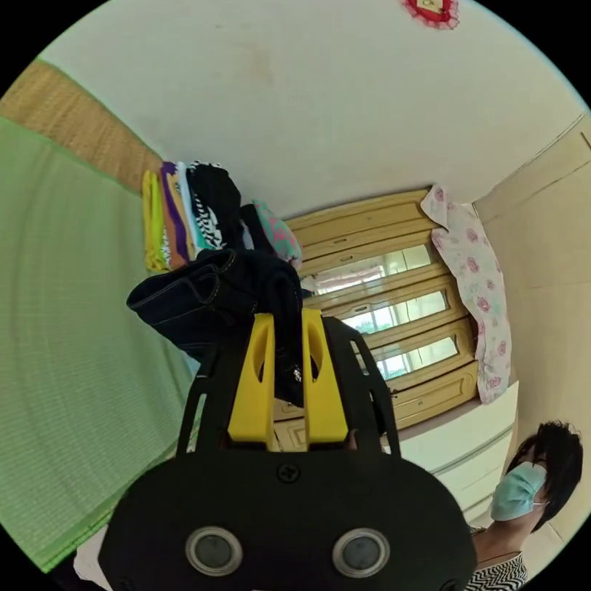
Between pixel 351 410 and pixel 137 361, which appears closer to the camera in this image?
pixel 351 410

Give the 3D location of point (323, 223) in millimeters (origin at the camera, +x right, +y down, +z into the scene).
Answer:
(216, -550, 1518)

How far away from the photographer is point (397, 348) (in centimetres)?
139.9

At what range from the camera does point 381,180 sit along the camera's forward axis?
1.28 m

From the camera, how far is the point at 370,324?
1.44m

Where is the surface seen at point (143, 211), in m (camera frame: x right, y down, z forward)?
(-0.499, -0.296, 0.539)

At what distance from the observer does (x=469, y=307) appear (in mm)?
1221

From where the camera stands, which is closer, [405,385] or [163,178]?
[163,178]

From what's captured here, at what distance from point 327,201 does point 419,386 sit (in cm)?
160.6

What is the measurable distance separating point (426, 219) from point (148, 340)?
6.048 feet

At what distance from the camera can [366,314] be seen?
144.5cm

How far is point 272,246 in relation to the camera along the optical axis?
106.9 cm

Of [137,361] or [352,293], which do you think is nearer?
[137,361]

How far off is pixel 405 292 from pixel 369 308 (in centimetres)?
30.1

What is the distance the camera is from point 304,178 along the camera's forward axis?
3.792 ft

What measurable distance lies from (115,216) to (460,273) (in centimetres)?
192.5

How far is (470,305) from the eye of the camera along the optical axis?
3.994 feet

